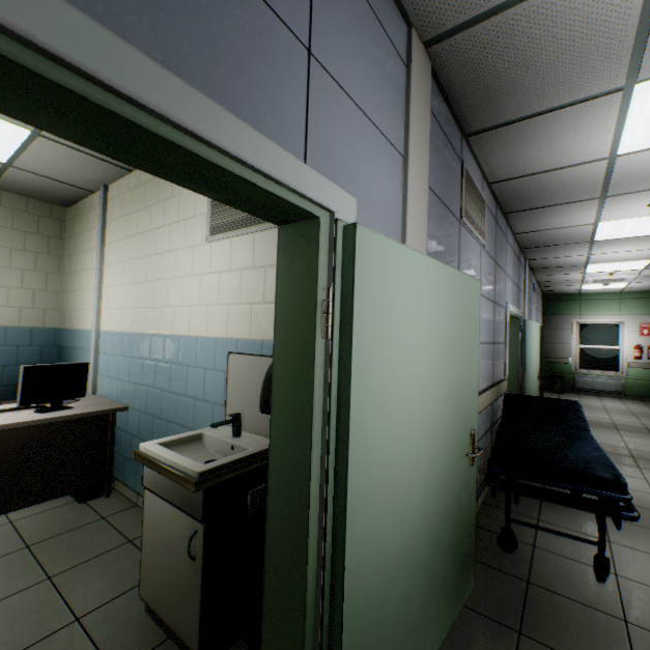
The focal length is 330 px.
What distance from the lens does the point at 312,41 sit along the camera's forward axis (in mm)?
1118

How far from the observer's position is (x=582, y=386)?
35.3ft

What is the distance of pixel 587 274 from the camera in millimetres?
7883

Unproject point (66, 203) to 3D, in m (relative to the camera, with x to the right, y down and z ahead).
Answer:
(-3.50, -1.64, 4.46)

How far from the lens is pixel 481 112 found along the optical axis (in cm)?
239

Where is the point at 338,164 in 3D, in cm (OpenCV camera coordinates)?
(5, -61, 126)

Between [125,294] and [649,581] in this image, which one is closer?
[649,581]

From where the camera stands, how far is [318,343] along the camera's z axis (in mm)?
1157

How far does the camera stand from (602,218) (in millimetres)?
4337

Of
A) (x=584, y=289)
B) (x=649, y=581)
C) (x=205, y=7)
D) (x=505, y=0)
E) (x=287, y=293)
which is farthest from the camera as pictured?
(x=584, y=289)

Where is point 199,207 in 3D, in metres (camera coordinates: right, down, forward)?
(-1.04, -0.97, 2.74)

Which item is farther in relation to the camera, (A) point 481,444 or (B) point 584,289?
(B) point 584,289

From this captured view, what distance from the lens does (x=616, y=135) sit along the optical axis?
2626 mm

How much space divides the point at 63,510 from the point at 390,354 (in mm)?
3409

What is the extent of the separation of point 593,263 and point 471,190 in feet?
18.9

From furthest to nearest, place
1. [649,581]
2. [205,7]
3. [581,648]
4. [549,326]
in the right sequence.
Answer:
[549,326], [649,581], [581,648], [205,7]

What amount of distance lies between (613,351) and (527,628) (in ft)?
38.5

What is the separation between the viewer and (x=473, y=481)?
216 cm

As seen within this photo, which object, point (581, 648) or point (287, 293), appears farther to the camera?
point (581, 648)

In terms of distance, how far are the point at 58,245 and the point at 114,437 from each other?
121 inches

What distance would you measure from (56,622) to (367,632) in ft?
6.00

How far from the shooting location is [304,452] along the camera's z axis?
115 cm

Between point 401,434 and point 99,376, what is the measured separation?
12.3 feet
